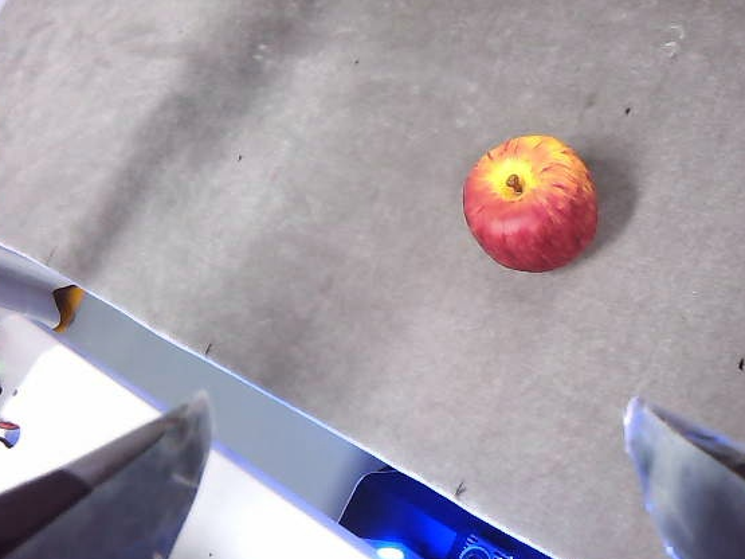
* **the apple in-plane TCP correction:** Right: 5.5cm, then up: 0.4cm.
